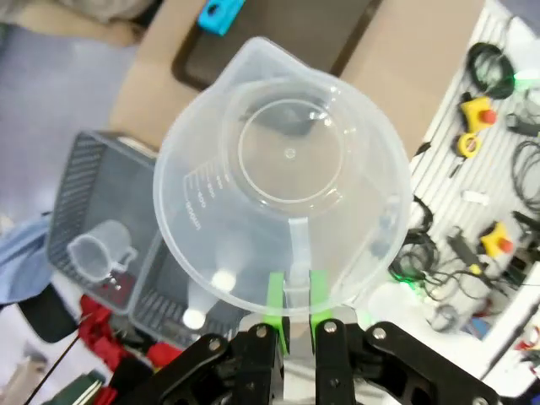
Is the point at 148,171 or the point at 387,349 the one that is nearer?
the point at 387,349

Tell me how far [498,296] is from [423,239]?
0.73m

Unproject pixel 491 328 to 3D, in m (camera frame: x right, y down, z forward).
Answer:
(0.731, 0.405, 0.778)

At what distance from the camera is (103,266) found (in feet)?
1.82

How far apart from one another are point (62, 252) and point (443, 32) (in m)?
0.94

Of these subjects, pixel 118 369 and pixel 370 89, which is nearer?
pixel 370 89

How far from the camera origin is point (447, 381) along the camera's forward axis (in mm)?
69

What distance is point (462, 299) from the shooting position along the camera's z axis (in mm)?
814

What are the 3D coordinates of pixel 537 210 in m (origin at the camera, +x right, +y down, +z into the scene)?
(0.871, 0.010, 0.732)

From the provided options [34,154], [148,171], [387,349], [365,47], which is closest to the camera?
[387,349]

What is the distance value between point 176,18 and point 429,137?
2.126 ft

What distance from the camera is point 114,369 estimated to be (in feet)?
4.87

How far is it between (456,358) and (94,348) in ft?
6.13

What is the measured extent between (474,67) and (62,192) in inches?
39.20

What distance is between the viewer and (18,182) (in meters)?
1.56

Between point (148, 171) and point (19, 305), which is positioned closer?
point (148, 171)

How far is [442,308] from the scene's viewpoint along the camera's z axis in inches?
32.28

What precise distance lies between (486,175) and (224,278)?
0.87m

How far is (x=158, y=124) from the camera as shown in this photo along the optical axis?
1.864 ft

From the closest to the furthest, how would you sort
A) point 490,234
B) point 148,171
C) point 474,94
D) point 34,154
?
point 148,171
point 474,94
point 490,234
point 34,154

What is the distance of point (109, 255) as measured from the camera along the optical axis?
0.52 m

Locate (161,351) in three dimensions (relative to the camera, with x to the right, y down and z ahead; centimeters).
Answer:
(-64.3, 83.7, 156.6)

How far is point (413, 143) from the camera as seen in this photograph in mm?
569
